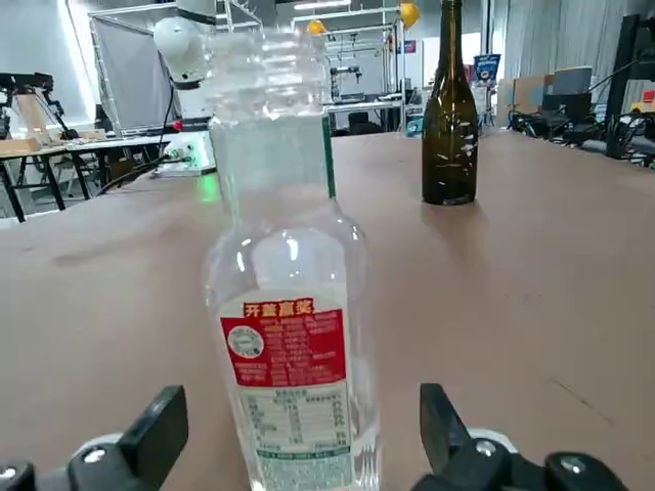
pre-approach fingertip alignment for the drink at pixel x=285, y=278: left: 0.2 inches and up: 1.9 inches
gripper-frame offset to the red-printed label at pixel x=285, y=345: left: 0.2 inches, up: 1.0 inches and back: 0.8 inches
